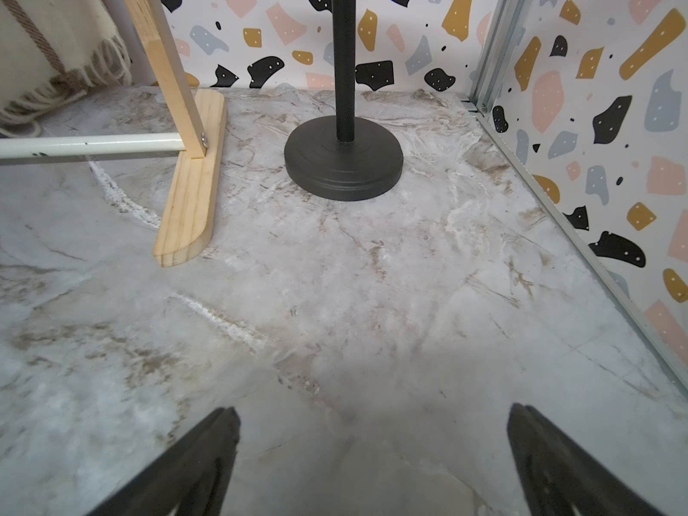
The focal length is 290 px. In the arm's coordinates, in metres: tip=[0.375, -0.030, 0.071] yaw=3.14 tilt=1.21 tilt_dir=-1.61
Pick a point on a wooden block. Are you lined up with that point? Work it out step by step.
Wooden block: at (185, 231)
Where the gripper would land, going straight down: (365, 458)
Gap right in the picture: about -0.126 m
Gap up in the picture: about 0.116 m
Picture right, in the arm's axes = (cos(yaw), sin(yaw)) = (cos(3.14), sin(3.14)) = (-1.000, 0.002)
Picture up, in the arm's axes = (-sin(yaw), cos(yaw)) = (-0.002, -1.000)
Move = gap right * picture right + gap up * picture up = -0.126 * (-1.000, 0.002) + 0.116 * (-0.002, -1.000) = (0.126, -0.116) m
New position = tip + move = (0.375, -0.030) + (0.126, -0.116) = (0.501, -0.146) m
Distance to move = sqrt(0.126^2 + (-0.116)^2) = 0.171 m
Lined up (within 0.02 m)? 0.171 >= 0.02, so no
